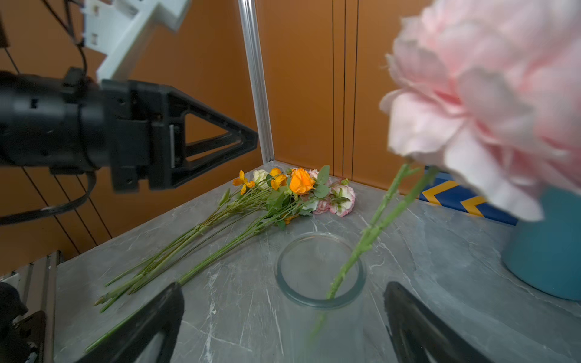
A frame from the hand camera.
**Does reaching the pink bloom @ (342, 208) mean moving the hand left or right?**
Right.

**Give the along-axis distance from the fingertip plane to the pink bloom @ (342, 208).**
36.0 centimetres.

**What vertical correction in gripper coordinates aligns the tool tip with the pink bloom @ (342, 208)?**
Down 21.3 centimetres.

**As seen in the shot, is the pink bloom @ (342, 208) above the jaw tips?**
Yes.

